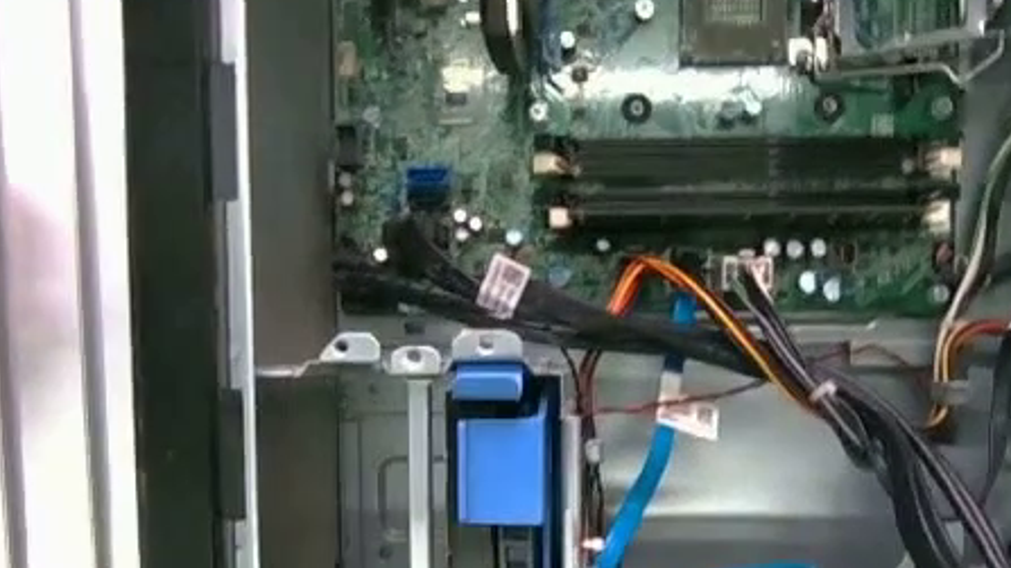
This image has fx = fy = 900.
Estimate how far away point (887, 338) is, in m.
0.360
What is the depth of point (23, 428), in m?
0.394
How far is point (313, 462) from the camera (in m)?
0.339
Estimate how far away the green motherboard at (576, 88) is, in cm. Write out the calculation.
Actual span ~ 24.4 cm
Endpoints: (338, 88), (957, 88)
Span in the image = 957 - 338 = 619 px
Distance = focal length * actual span / span in the image = 900 * 24.4 / 619 = 35.5 cm
